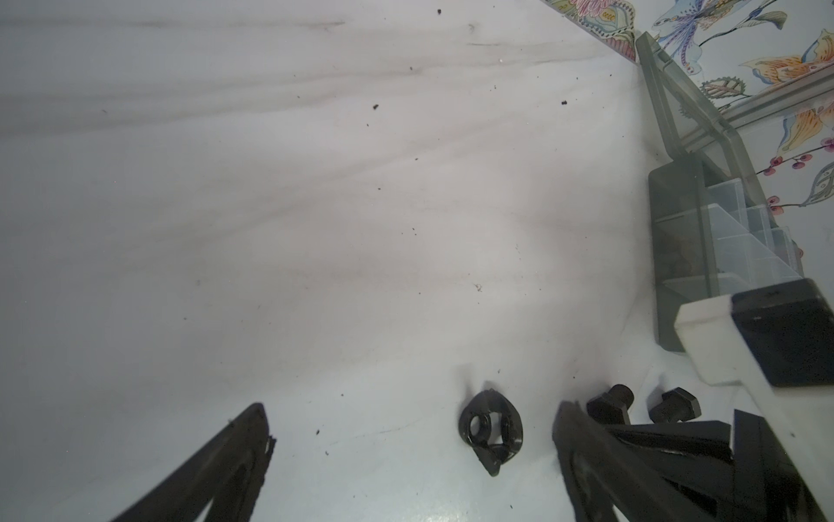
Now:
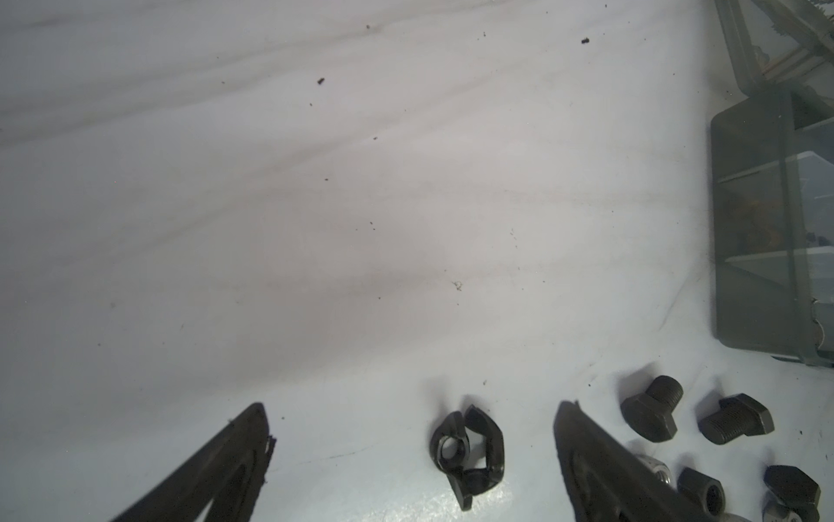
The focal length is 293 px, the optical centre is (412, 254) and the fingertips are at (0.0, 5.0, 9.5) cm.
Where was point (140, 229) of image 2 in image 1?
[220, 217]
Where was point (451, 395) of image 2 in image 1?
[475, 381]
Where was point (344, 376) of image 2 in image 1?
[391, 360]
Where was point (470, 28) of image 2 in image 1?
[485, 80]
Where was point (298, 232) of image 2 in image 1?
[355, 231]
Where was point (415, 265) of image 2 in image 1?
[446, 268]
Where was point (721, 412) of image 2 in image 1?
[663, 403]
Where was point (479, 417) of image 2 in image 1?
[499, 398]
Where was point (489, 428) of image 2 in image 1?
[508, 407]
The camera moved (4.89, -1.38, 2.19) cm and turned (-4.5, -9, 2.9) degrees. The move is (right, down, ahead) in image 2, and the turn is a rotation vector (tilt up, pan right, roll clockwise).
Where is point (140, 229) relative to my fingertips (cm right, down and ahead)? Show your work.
Match in image 1: (220, 217)
Lens distortion: small
With the camera's turn undone = (220, 217) rotated by (4.5, 9, -2.9) degrees = (276, 205)
Parallax in x = 276 − 140 = 136 px
Pixels from centre = 276 − 412 = -136 px
Depth = (focal length × move right − pixels from centre × move ahead) ÷ parallax = (293 × 4.89 − (-136) × 2.19) ÷ 136 = (1432.77 − (-297.84)) ÷ 136 = 1730.61 ÷ 136 = 12.7 cm
Right of the camera = (x − centre x) × depth ÷ focal length = (140 − 412) × 12.7 ÷ 293 = -11.8 cm
Down from the camera = (y − centre y) × depth ÷ focal length = (229 − 254) × 12.7 ÷ 293 = -1.1 cm
Offset = (right, down, depth) − fingertips = (-11.8, -1.1, 12.7) − (0.0, 5.0, 9.5) = (-11.8, -6.1, 3.2) cm
Between the fingers? no
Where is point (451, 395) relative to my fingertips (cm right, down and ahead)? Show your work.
Match in image 1: (475, 381)
Lens distortion: small
With the camera's turn undone = (475, 381) rotated by (4.5, 9, -2.9) degrees = (529, 355)
Parallax in x = 529 − 451 = 78 px
Pixels from centre = 529 − 412 = 117 px
Depth = (focal length × move right − pixels from centre × move ahead) ÷ parallax = (293 × 4.89 − 117 × 2.19) ÷ 78 = (1432.77 − 256.23) ÷ 78 = 1176.54 ÷ 78 = 15.1 cm
Right of the camera ≈ 2.0 cm
Down from the camera ≈ 6.8 cm
Offset = (right, down, depth) − fingertips = (2.0, 6.8, 15.1) − (0.0, 5.0, 9.5) = (2.0, 1.8, 5.6) cm
Between the fingers? no
